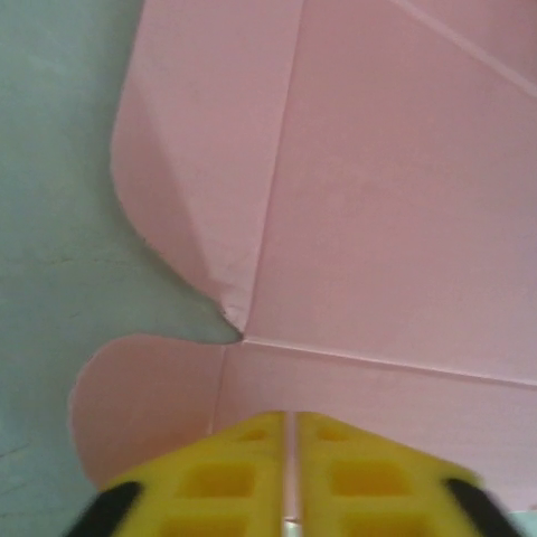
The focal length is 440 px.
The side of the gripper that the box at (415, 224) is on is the right.
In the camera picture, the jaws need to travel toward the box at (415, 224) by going up.
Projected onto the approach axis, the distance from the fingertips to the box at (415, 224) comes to 5cm.
